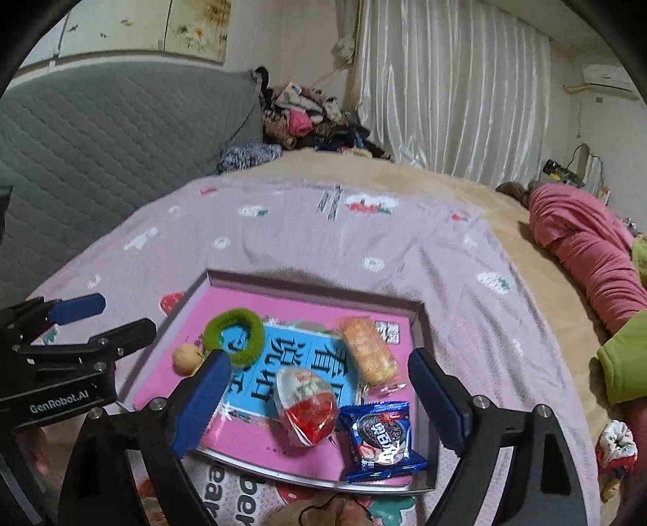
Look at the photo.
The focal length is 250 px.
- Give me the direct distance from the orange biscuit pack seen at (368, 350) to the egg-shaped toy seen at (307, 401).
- 8.9 centimetres
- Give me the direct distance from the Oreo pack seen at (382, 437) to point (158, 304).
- 33.5 centimetres
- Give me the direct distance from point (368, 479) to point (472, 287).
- 34.0 centimetres
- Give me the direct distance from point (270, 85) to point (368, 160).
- 146.8 centimetres
